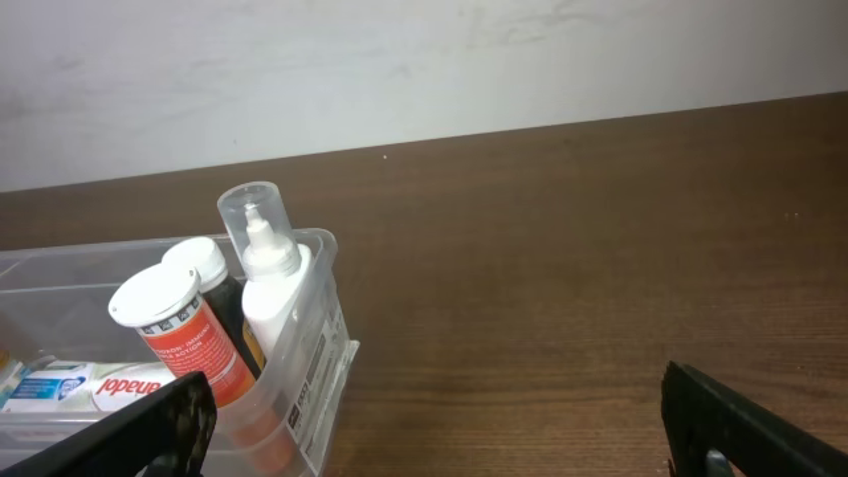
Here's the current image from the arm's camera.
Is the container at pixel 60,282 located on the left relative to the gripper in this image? yes
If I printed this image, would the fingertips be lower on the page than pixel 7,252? Yes.
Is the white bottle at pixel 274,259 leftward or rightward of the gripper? From what I can see, left.
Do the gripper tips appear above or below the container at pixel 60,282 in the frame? The gripper tips appear below the container at pixel 60,282 in the frame.
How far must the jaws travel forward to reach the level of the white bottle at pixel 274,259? Around 11.6 cm forward.
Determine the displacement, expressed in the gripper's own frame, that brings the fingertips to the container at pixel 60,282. Move 26.4 cm left, 8.8 cm down and 19.5 cm forward.
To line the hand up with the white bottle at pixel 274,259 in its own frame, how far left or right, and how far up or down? You'd move 7.2 cm left and 2.7 cm down.
